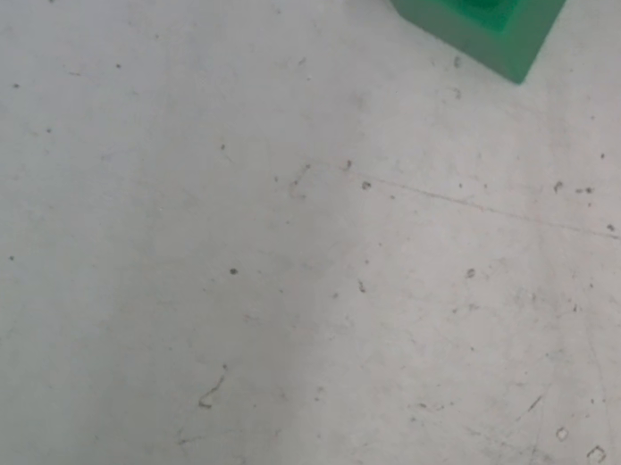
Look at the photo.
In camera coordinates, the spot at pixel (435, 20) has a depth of 4.6 in.
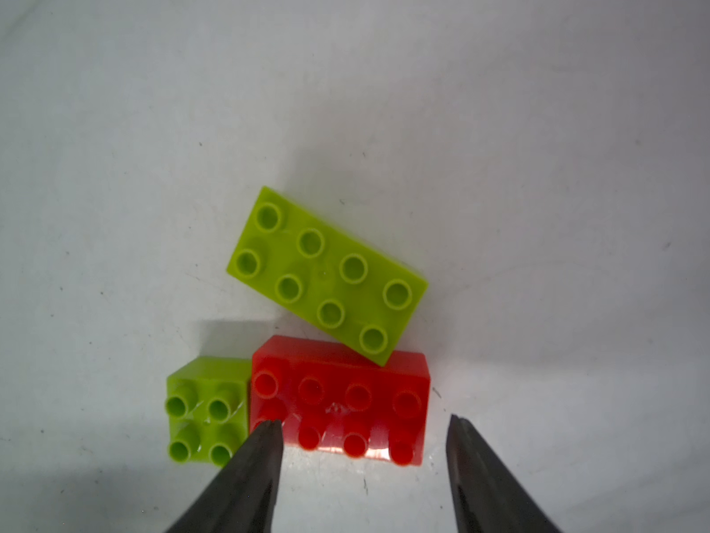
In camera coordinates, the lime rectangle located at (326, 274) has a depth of 4.1 in.
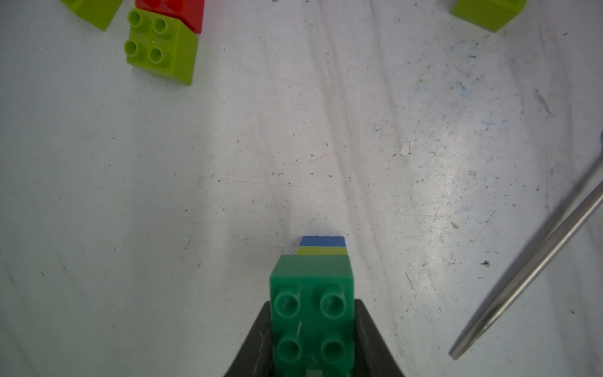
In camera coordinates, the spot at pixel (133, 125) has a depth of 5.8 in.
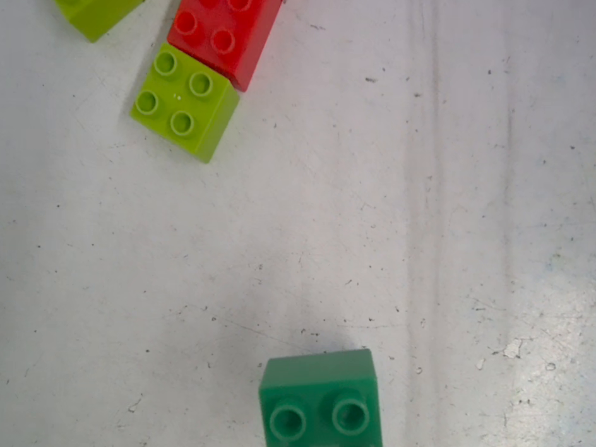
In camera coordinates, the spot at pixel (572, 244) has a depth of 7.0 in.
